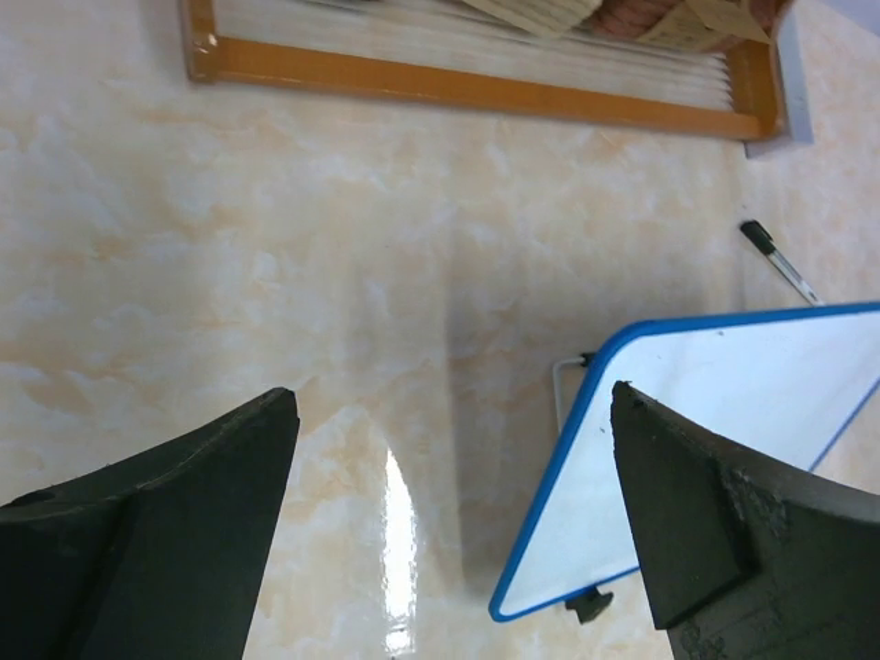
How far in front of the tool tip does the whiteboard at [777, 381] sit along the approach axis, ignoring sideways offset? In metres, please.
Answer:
0.093
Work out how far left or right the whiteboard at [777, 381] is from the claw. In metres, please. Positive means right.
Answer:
0.186
